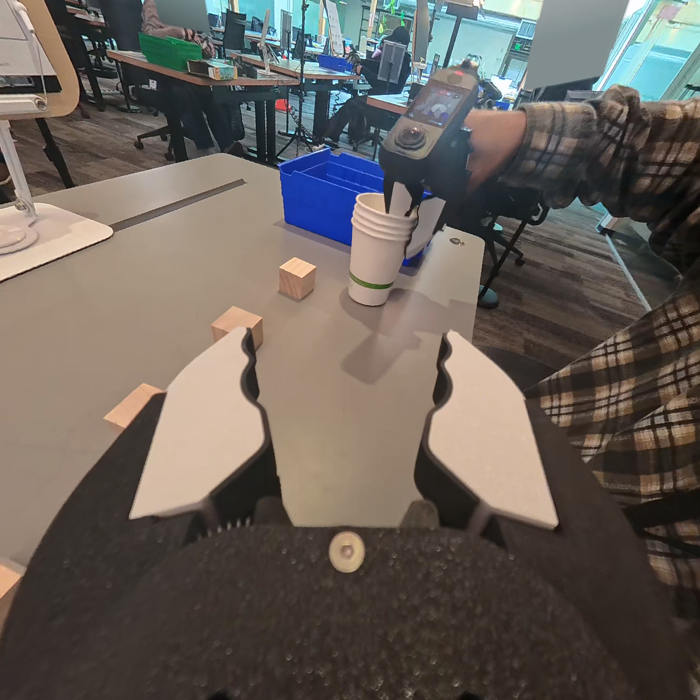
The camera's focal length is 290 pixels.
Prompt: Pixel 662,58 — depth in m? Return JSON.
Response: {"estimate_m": 3.606}

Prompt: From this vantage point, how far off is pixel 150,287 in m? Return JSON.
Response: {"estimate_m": 0.394}

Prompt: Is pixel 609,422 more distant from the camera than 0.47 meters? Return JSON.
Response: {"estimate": false}

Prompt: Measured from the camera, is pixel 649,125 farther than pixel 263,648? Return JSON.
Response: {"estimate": true}

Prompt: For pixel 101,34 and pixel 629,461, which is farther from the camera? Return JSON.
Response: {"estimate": "pixel 101,34"}

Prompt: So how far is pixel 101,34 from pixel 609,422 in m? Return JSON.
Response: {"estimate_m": 5.293}

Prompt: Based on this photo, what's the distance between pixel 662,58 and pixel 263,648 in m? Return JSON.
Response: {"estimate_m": 6.375}

